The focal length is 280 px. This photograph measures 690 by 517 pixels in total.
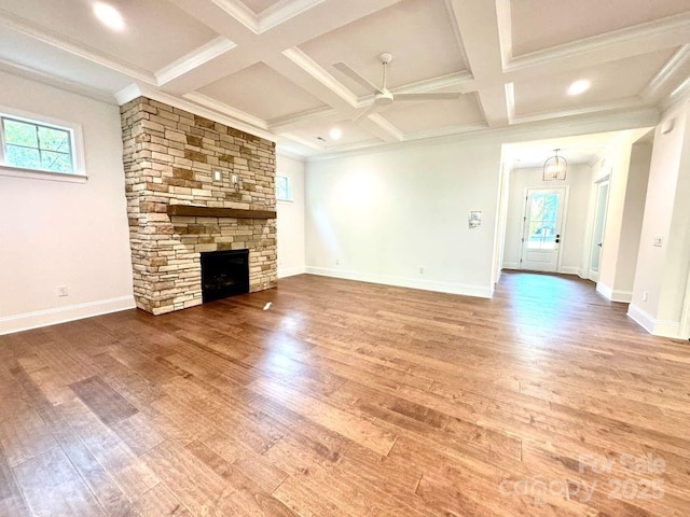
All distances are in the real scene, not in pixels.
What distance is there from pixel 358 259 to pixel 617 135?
17.0ft

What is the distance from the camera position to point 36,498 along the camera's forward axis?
1.32 meters

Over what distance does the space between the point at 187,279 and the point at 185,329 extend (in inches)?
40.8

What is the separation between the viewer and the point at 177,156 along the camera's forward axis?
3943 mm

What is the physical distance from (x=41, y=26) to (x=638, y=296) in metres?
7.28

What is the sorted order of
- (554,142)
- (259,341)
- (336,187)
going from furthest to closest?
(336,187) → (554,142) → (259,341)

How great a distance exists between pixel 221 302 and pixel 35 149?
9.32 ft

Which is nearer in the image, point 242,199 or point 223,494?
point 223,494

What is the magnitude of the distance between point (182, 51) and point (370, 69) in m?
1.93

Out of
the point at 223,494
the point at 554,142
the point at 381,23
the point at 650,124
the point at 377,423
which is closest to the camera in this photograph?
the point at 223,494

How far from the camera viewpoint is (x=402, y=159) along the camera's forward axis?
564 cm

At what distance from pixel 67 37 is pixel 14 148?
145 cm

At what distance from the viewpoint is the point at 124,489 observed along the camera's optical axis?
1364 millimetres

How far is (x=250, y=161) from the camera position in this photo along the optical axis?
5000mm

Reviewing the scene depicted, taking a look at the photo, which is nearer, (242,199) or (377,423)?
(377,423)

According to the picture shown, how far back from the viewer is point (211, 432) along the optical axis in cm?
175

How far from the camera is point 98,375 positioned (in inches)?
93.2

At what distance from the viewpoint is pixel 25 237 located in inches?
128

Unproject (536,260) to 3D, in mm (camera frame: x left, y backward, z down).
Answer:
(-5345, -7930, 45)

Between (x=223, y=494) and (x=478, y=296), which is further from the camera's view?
(x=478, y=296)

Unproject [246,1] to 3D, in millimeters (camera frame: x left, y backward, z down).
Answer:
(766, -2205, -1997)

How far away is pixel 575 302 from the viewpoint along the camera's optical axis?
475cm

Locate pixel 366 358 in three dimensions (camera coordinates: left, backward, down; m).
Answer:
(-0.20, -2.73, 0.96)
